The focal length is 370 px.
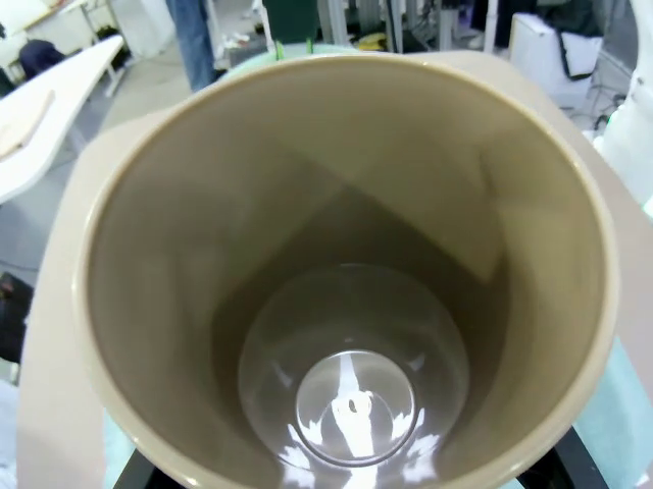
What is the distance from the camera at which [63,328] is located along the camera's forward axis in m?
0.266

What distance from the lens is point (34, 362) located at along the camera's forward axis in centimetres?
24.8

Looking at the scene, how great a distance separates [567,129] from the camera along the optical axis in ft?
1.096

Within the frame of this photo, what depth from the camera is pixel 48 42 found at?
2.253 metres

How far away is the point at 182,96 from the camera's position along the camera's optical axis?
2237 millimetres

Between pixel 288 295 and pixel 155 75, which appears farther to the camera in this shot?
pixel 155 75

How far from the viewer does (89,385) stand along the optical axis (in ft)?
0.764

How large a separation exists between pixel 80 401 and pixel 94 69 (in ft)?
2.553

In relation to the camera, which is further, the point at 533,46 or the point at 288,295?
the point at 533,46

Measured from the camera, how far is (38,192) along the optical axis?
1.811 metres

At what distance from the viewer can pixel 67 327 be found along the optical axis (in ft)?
0.871

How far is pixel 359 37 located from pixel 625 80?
1.976 m

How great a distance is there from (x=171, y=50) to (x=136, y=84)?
58.9 cm

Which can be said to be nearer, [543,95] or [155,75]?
[543,95]

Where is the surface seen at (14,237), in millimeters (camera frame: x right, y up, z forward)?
(-1790, 71, 1593)

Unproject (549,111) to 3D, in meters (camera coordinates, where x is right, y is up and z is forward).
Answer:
(0.259, 0.161, 0.356)

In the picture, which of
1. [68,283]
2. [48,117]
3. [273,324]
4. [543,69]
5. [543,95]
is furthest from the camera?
[543,69]

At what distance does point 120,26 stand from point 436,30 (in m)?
2.785

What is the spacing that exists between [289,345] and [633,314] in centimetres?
25.6

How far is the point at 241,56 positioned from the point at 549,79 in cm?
163.2

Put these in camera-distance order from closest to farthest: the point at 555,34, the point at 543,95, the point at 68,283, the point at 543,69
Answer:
the point at 68,283, the point at 543,95, the point at 555,34, the point at 543,69

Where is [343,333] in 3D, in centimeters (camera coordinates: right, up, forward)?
(0.7, -3.3, 14.5)

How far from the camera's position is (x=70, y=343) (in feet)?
0.838
